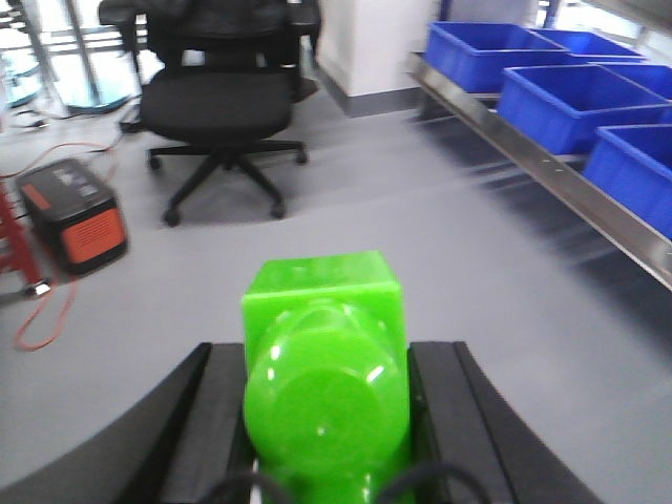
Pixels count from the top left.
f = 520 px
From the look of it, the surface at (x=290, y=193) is 2.0 metres from the camera.
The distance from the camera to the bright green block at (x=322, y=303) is 0.1 metres.
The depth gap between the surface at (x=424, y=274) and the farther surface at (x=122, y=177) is 0.4 metres.
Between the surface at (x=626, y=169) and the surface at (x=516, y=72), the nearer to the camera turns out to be the surface at (x=626, y=169).
